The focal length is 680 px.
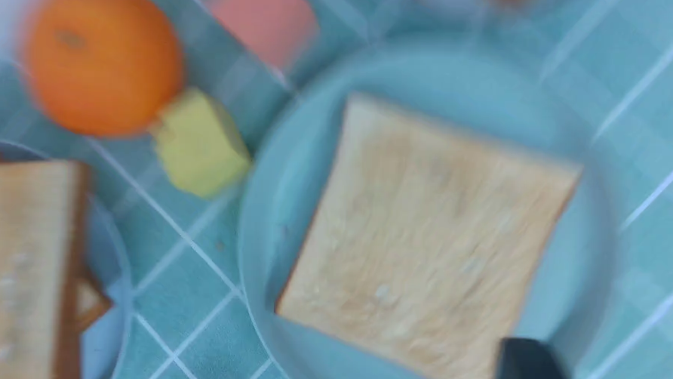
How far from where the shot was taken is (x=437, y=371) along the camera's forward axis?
325 mm

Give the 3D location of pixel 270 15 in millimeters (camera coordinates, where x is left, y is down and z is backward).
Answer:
(36, -95, -379)

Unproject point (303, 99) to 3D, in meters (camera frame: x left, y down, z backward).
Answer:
(0.019, -0.051, -0.391)

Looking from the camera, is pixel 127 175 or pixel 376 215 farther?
pixel 127 175

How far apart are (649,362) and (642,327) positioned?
1.8 cm

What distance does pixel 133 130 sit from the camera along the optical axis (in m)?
0.382

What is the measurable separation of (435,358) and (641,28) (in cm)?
22.2

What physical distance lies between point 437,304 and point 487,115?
4.80 inches

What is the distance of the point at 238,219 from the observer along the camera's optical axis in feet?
1.316

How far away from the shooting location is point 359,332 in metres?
0.330

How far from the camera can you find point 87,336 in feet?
1.263

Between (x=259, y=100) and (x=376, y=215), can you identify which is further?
(x=259, y=100)

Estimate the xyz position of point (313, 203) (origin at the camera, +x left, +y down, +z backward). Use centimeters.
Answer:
(1.3, 0.8, -39.4)

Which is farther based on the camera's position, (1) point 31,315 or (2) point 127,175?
(2) point 127,175

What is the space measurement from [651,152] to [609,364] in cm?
11.8

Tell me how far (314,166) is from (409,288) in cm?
10.1

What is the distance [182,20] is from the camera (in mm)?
431

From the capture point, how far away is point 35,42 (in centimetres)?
36.8

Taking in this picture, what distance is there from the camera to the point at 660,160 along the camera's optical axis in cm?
37.2

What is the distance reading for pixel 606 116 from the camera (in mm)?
382

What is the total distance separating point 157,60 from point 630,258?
0.908 ft
